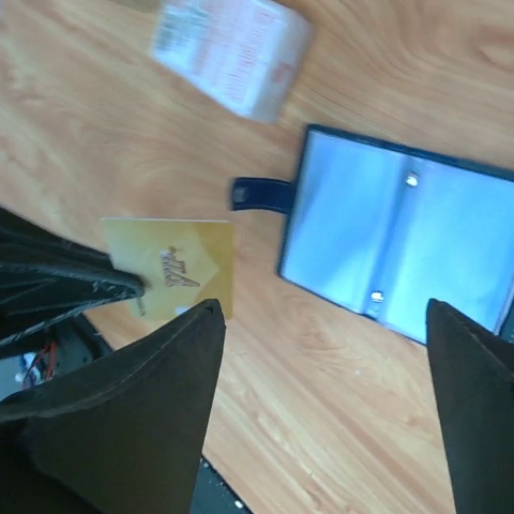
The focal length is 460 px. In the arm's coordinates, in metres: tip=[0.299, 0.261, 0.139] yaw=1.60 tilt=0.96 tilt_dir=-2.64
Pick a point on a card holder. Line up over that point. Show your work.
Card holder: at (418, 225)
Going straight down, the gripper lands at: (435, 276)
Error right in the picture ≈ -0.010 m
Error up in the picture ≈ 0.027 m
Picture right, in the arm's axes = (cos(yaw), sin(yaw)) = (cos(1.60), sin(1.60)) = (-0.029, 1.000)
Picture up, in the arm's axes = (-sin(yaw), cos(yaw)) = (-1.000, -0.029)
Move = error right × picture right + error up × picture up = -0.010 × (-0.029, 1.000) + 0.027 × (-1.000, -0.029) = (-0.027, -0.011) m
New position = tip + move = (0.299, 0.261) + (-0.027, -0.011) = (0.272, 0.250) m
Length of the move = √((-0.027)² + (-0.011)²) = 0.029 m
Lined up before the move (within 0.02 m)? 0.029 ≥ 0.02, so no
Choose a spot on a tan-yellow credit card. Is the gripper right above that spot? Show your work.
Tan-yellow credit card: at (176, 252)
Going straight down, the gripper lands at: (435, 276)
Error right in the picture ≈ -0.087 m
Error up in the picture ≈ 0.016 m
Picture right, in the arm's axes = (cos(yaw), sin(yaw)) = (cos(1.60), sin(1.60)) = (-0.029, 1.000)
Picture up, in the arm's axes = (-sin(yaw), cos(yaw)) = (-1.000, -0.029)
Move = error right × picture right + error up × picture up = -0.087 × (-0.029, 1.000) + 0.016 × (-1.000, -0.029) = (-0.013, -0.087) m
New position = tip + move = (0.299, 0.261) + (-0.013, -0.087) = (0.286, 0.174) m
Length of the move = √((-0.013)² + (-0.087)²) = 0.088 m
Lined up (within 0.02 m)? 0.088 ≥ 0.02, so no
